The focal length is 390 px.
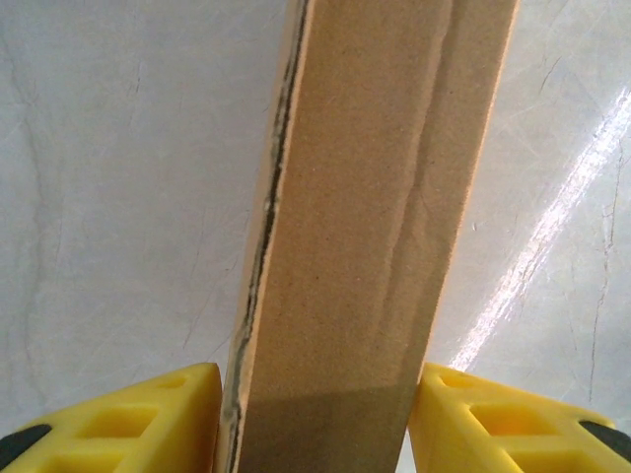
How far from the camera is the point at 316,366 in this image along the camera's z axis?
0.078 metres

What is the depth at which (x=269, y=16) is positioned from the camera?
204mm

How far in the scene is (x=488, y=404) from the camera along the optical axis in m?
0.070

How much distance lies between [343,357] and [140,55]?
0.214 m

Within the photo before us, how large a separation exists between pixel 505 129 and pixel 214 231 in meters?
0.166

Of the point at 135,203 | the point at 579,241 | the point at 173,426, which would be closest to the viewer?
the point at 173,426

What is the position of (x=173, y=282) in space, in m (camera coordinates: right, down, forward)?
(-0.082, 0.027, 0.232)

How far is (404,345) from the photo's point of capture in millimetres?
78

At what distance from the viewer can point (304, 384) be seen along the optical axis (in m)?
0.079

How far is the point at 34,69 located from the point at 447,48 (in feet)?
0.834

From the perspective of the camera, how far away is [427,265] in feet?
0.245

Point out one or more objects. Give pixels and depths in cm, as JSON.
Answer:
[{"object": "box", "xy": [365, 227], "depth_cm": 7.2}]

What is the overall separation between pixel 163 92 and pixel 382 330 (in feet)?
0.651

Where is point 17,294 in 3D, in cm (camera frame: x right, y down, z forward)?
(-19.0, 3.7, 24.9)

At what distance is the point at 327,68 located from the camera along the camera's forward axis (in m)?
0.066

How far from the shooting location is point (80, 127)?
22.7 cm

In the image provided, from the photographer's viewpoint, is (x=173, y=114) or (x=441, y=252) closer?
(x=441, y=252)

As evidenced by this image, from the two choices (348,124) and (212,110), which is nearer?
(348,124)
